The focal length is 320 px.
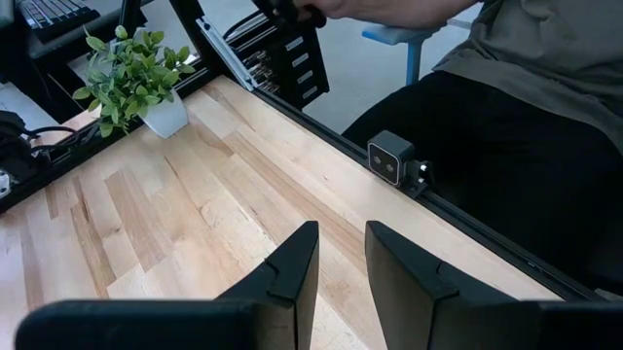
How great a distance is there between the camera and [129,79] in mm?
431

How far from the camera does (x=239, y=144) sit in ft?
1.531

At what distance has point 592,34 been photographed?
49.3 cm

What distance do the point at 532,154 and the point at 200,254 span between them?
0.532 m

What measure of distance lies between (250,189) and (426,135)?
364 millimetres

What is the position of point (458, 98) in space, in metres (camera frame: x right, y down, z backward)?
(0.284, -0.156, -0.616)

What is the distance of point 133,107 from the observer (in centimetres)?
42.6

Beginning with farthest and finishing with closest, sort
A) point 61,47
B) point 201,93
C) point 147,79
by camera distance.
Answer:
1. point 61,47
2. point 201,93
3. point 147,79

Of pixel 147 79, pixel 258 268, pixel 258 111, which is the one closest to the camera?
pixel 258 268

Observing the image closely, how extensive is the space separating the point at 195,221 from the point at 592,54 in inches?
25.77

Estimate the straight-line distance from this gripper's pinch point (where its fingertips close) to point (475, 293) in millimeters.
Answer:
54

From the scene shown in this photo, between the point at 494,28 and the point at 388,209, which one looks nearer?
the point at 388,209

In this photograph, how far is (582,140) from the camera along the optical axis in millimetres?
510

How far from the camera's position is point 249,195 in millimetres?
399

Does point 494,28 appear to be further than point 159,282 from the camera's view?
Yes

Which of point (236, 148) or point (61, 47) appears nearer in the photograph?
point (236, 148)

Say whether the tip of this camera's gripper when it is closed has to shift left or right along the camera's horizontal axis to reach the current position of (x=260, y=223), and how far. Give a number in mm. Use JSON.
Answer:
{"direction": "left", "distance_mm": 73}

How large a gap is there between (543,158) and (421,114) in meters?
0.217

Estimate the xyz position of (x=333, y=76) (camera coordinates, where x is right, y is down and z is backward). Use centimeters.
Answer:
(11.1, -59.4, -183.9)

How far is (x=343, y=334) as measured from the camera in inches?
10.76

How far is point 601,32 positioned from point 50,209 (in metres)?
0.892

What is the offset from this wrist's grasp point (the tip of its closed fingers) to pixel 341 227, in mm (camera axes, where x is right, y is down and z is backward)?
(19, 34, -231)

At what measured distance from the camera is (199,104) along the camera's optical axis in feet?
1.853

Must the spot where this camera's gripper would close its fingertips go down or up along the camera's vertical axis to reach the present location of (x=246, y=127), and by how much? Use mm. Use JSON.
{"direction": "up", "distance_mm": 97}

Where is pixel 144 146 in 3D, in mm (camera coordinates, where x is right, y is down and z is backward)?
(-283, -53, -523)

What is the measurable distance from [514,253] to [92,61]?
1.771 feet

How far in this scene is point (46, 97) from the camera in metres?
0.874
